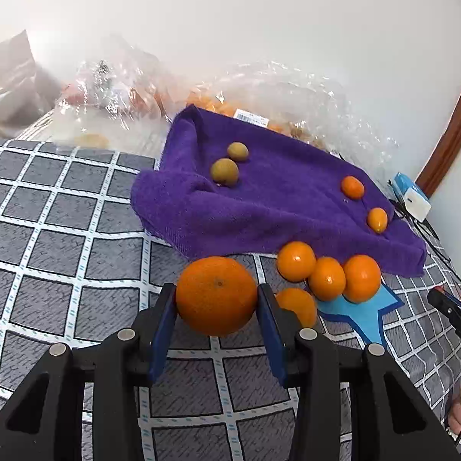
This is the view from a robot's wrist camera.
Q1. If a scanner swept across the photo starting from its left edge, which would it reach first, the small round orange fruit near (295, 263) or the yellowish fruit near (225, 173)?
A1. the yellowish fruit

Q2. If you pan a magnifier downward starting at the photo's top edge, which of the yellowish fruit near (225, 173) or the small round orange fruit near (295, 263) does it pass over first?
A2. the yellowish fruit

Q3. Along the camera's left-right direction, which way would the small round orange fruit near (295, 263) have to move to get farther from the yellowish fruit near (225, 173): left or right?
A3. right

